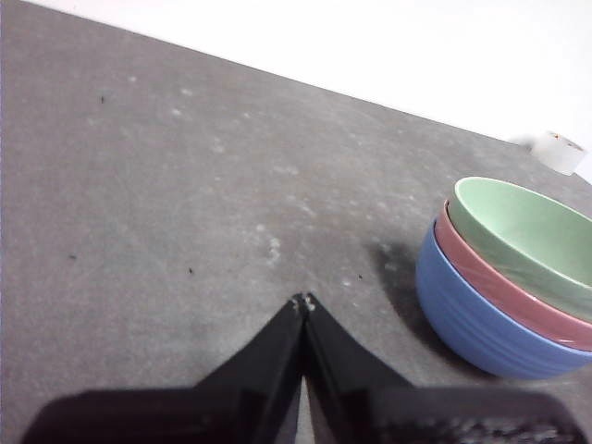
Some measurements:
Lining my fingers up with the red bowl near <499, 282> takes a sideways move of 118 millimeters right.
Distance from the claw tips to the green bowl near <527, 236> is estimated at 319 millimeters.
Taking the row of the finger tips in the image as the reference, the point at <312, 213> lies above it.
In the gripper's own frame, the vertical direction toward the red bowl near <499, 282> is down.
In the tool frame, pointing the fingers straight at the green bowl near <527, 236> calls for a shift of 197 millimeters right and 71 millimeters down.
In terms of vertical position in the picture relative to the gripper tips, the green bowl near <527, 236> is further up.
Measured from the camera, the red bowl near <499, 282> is 256 millimeters away.
